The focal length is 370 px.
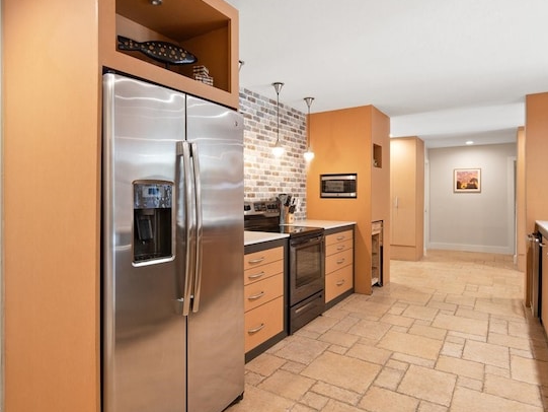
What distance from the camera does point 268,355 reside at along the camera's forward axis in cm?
289

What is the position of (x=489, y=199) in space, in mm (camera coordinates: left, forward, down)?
(-4708, 8349, -134)

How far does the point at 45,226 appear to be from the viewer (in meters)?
1.66

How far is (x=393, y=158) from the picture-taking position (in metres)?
7.40

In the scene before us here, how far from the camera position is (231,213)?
6.84ft

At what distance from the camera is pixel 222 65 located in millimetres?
2278

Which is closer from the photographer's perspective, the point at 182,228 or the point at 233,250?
the point at 182,228

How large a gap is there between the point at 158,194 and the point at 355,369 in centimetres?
191

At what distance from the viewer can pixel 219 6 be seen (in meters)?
2.10

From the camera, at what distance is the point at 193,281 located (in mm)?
1787

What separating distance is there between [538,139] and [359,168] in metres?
1.93

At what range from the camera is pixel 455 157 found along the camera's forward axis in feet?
28.5

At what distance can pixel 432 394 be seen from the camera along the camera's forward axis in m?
2.34

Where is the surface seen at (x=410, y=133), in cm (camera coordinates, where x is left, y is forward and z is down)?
(-249, 695, -131)

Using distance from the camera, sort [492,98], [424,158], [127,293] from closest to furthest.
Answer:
1. [127,293]
2. [492,98]
3. [424,158]

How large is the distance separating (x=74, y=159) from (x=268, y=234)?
190cm

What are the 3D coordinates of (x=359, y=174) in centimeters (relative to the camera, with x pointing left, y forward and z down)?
(-108, 480, -40)

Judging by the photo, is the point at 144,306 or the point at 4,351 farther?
the point at 4,351

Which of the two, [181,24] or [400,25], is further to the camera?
[400,25]

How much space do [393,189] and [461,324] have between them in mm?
4015

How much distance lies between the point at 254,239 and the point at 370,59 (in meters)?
1.84

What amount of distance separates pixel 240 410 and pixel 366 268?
116 inches

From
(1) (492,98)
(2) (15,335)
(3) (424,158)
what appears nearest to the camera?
(2) (15,335)
